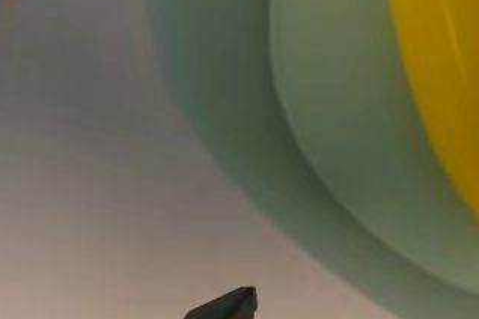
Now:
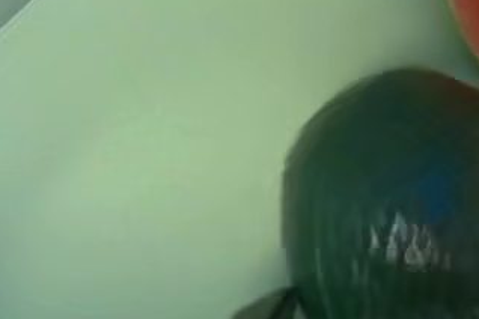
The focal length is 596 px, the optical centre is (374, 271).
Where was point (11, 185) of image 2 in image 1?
out of view
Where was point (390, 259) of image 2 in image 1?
out of view
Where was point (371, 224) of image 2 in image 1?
out of view
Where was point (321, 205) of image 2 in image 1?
out of view
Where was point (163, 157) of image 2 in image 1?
out of view
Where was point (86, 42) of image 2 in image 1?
out of view
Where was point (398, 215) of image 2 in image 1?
out of view
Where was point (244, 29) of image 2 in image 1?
out of view
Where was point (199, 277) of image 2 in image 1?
out of view
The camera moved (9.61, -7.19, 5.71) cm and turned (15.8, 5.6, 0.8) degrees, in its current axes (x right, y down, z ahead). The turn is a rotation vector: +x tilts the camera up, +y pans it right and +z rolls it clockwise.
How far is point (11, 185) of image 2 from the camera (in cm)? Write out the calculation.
In image 1: out of view, so can't triangulate
Depth: about 12.6 cm
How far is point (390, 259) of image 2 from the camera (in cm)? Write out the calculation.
In image 1: out of view, so can't triangulate
Depth: about 11.0 cm
